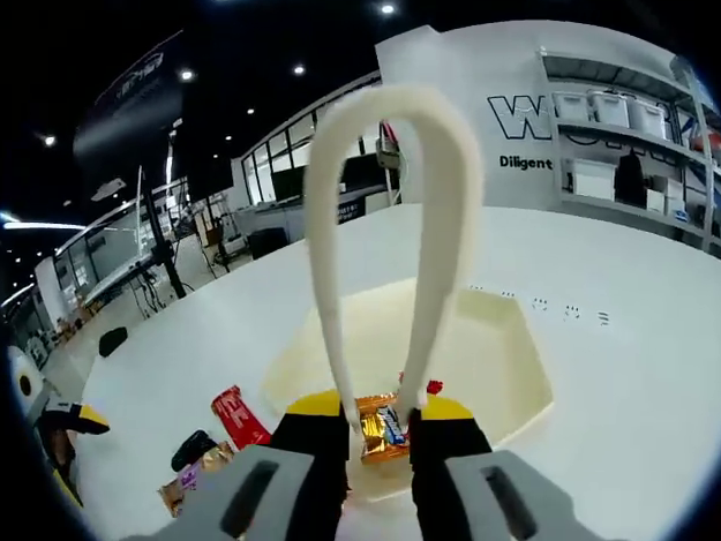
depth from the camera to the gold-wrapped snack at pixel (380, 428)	9.8 centimeters
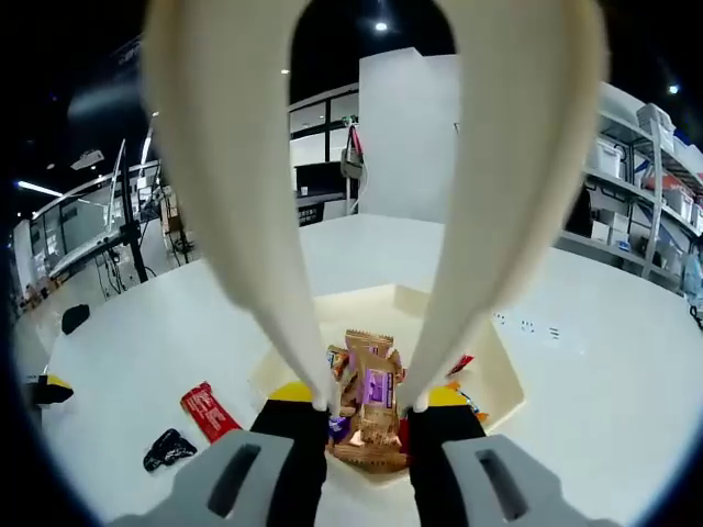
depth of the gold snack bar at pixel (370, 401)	11.7 centimeters
